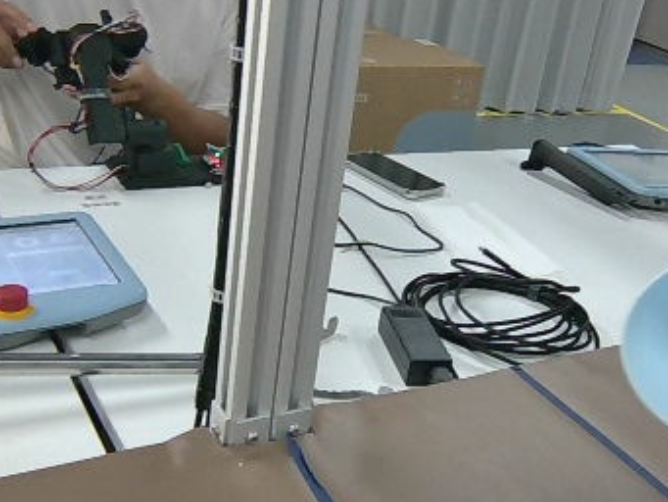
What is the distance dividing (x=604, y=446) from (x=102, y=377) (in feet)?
1.414

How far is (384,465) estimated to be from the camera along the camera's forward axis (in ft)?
2.084

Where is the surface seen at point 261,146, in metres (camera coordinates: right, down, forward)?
(-0.041, -0.060, 0.529)

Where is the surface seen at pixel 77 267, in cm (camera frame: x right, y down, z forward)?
(-25.2, 1.7, 93.1)

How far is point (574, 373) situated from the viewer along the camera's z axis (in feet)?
2.580

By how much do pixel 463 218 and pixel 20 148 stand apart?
2.265ft

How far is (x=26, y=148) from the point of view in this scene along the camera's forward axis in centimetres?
144.9

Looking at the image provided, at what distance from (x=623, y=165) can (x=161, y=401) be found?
3.270ft

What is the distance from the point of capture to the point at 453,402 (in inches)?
28.30

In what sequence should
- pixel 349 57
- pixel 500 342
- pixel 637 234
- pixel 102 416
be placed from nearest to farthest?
pixel 349 57
pixel 102 416
pixel 500 342
pixel 637 234

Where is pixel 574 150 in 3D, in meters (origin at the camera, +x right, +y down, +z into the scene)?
(0.418, -0.176, 1.552)

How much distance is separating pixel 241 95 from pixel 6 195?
0.697m

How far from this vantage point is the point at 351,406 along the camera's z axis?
2.270ft

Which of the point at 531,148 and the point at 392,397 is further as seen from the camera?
the point at 531,148

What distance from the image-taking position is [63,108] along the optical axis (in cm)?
143.8

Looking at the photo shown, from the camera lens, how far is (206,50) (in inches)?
62.71

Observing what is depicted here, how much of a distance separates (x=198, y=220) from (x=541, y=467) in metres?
0.617

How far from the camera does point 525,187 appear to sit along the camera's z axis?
1.435 meters

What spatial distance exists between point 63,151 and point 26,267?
0.510 m

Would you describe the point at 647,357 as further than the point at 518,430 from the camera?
No

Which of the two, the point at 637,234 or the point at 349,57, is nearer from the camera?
the point at 349,57

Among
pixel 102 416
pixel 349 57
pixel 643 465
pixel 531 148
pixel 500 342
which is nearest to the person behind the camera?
pixel 349 57

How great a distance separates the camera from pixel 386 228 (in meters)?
1.207
